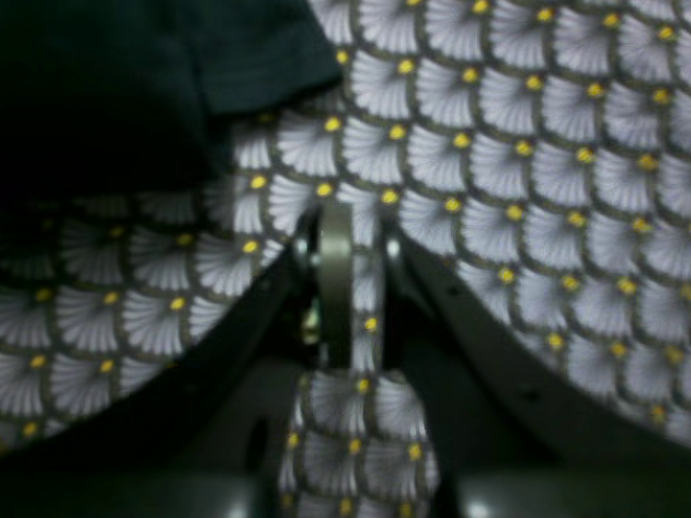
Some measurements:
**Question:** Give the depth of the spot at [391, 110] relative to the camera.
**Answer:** 15.9 centimetres

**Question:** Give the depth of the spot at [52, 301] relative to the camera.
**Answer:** 16.4 centimetres

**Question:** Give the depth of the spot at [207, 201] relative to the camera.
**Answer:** 16.3 centimetres

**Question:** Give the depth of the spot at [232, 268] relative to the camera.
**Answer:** 16.5 centimetres

